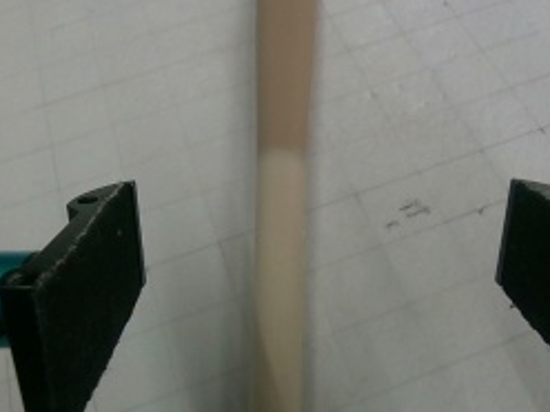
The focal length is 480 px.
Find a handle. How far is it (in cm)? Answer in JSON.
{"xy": [284, 147], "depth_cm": 16.1}
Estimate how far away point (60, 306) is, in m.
0.070
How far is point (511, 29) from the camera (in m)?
0.183
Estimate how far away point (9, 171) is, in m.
0.170
